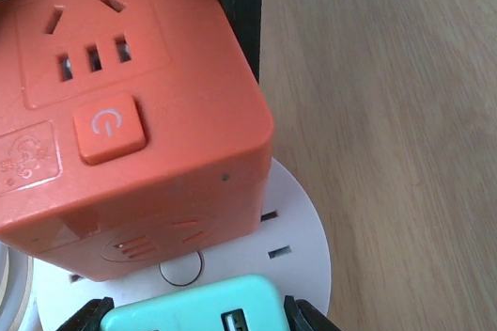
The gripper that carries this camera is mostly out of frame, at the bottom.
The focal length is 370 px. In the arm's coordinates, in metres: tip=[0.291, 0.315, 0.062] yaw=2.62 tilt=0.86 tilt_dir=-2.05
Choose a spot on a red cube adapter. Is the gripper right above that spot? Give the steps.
Red cube adapter: at (117, 117)
Where the gripper would land: (197, 320)
Error right in the picture: about -0.013 m
Error up in the picture: about 0.032 m
Picture right, in the arm's axes = (cos(yaw), sin(yaw)) = (cos(2.62), sin(2.62)) = (-0.867, 0.498)
Picture up, in the arm's axes = (-sin(yaw), cos(yaw)) = (-0.498, -0.867)
Move = error right * picture right + error up * picture up = -0.013 * (-0.867, 0.498) + 0.032 * (-0.498, -0.867) = (-0.005, -0.034) m
Target = tip + move = (0.291, 0.315) + (-0.005, -0.034) = (0.286, 0.281) m
Length of the move = sqrt((-0.005)^2 + (-0.034)^2) = 0.034 m
Lined up (within 0.02 m)? 0.034 >= 0.02, so no
